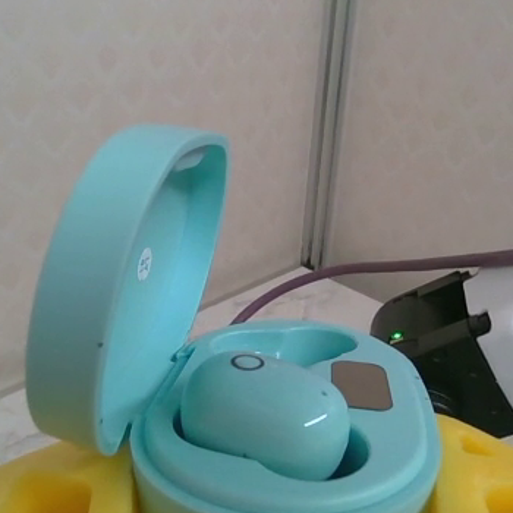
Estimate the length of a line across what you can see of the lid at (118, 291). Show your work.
True size ≈ 3.6 cm
Edge pixels: (69, 440), (173, 127)
Size in pixels = √((173 - 69)² + (440 - 127)²) = 330 px
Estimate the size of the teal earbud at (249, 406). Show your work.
True size ≈ 2.1 cm
Edge pixels: (186, 385), (347, 439)
Size in pixels = √((347 - 186)² + (439 - 385)²) = 170 px
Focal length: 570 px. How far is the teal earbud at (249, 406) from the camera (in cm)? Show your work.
Depth = focal length × true size / size in pixels = 570 × 2.1 / 170 = 7.0 cm
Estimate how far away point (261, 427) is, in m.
0.064
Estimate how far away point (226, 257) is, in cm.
85.5
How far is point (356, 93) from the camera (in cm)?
85.8
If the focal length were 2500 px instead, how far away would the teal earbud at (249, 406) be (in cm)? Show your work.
Depth = focal length × true size / size in pixels = 2500 × 2.1 / 170 = 30.9 cm
